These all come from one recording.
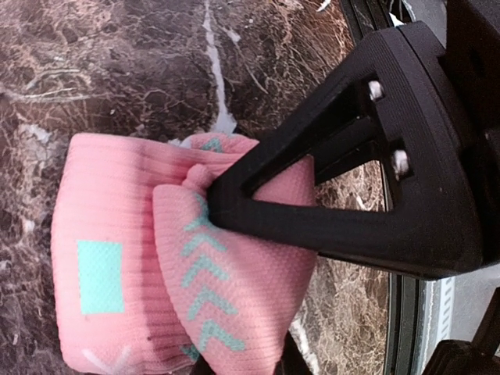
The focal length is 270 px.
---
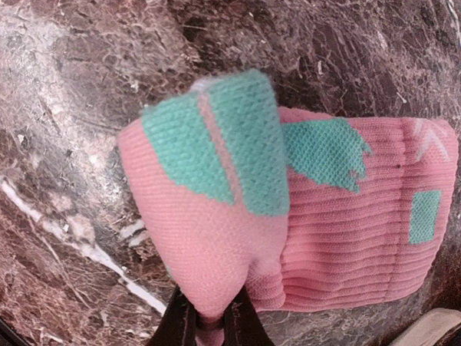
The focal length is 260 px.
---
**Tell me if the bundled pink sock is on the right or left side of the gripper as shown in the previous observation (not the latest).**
Left

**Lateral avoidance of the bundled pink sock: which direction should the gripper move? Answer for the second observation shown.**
Left

